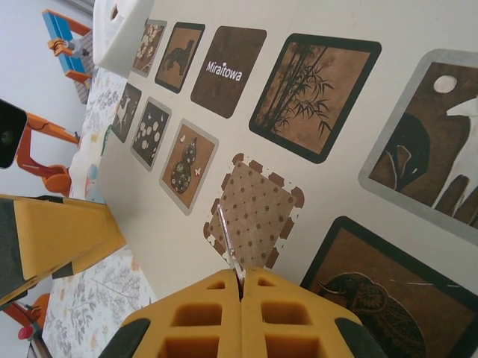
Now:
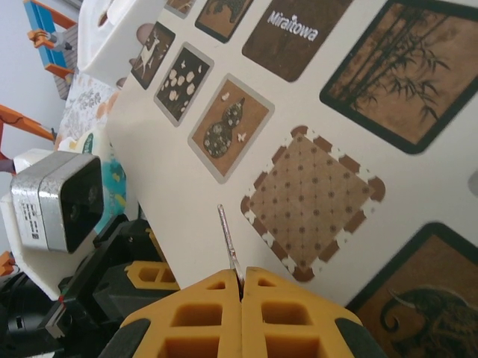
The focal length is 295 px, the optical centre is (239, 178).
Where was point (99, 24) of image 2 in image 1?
[111, 18]
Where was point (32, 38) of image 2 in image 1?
[52, 47]
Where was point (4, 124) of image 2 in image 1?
[32, 131]
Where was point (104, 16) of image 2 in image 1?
[115, 10]
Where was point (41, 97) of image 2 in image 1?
[63, 103]
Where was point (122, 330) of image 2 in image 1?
on the gripper
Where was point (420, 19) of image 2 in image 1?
moved
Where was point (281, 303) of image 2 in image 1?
on the gripper
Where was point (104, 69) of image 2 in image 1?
[118, 59]
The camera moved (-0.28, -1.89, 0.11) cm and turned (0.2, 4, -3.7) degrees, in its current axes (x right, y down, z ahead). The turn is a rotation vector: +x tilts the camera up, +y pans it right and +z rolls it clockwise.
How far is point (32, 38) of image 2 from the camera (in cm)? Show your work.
In image 1: (52, 47)
Lens distortion: small
Corrected for the turn = (52, 47) rotated by (-0.2, -4, 3.7) degrees = (32, 29)
Parallax in y = 29 - 38 = -9 px, too small to triangulate
Estimated depth ≈ 60.5 cm
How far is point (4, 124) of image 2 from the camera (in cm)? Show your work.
In image 1: (32, 131)
Lens distortion: small
Corrected for the turn = (32, 131) rotated by (-0.2, -4, 3.7) degrees = (4, 115)
Parallax in y = 115 - 124 = -9 px, too small to triangulate
Estimated depth ≈ 57.8 cm
